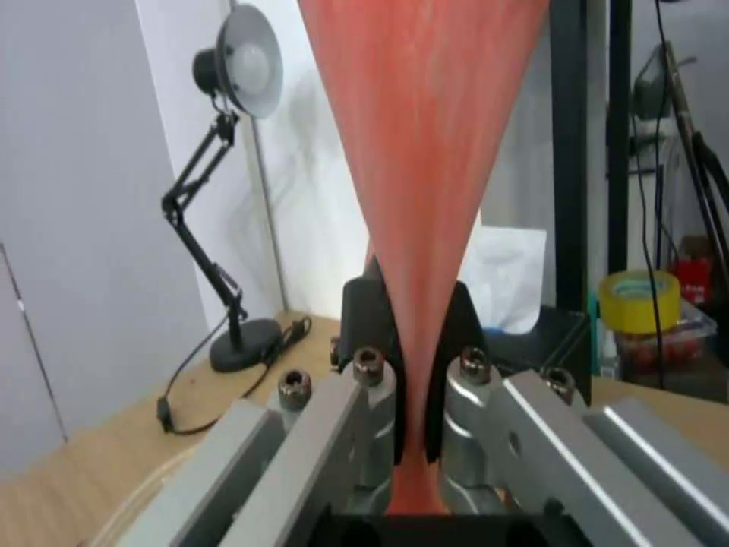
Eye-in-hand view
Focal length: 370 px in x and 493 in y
Query: The cup at (x=421, y=151) is how far from the camera?
Result: Roughly 7.8 cm.
Query: Say the depth of the spot at pixel (x=132, y=359).
Result: Roughly 102.9 cm.
Query: Let me know the depth of the spot at pixel (x=616, y=246).
Result: Roughly 99.9 cm.
Query: depth from camera for the spot at pixel (x=286, y=215)
Result: Roughly 86.3 cm.
Query: Need depth of the spot at pixel (x=575, y=243) from the camera.
Result: Roughly 58.0 cm.
Query: Can you tell how far the spot at pixel (x=138, y=338) is from the camera?
Result: Roughly 103.7 cm.
Query: Is the spot at pixel (x=301, y=353) more than 200 cm from where the picture was taken? Write 1 for yes and 0 for no.
Result: 0
Query: So is the spot at pixel (x=241, y=42) further from the camera than 40 cm, would you say? Write 1 for yes and 0 for no.
Result: 1
